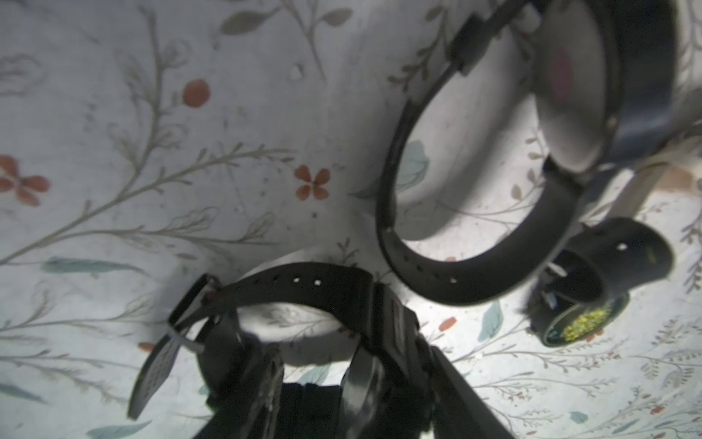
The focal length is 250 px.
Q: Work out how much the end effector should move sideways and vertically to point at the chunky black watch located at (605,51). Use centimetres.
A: right 4.4 / up 9.3
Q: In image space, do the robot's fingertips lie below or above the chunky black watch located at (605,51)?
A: below
